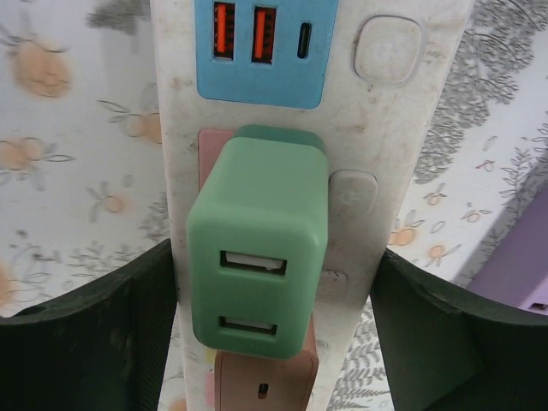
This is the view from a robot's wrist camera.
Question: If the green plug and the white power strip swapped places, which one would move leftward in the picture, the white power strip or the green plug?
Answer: the white power strip

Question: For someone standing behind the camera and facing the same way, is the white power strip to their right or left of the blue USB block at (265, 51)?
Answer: right

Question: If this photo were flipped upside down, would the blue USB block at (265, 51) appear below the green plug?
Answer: yes

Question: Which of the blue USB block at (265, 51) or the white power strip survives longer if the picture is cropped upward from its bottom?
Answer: the blue USB block

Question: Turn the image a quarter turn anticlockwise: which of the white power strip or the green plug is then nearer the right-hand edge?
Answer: the green plug

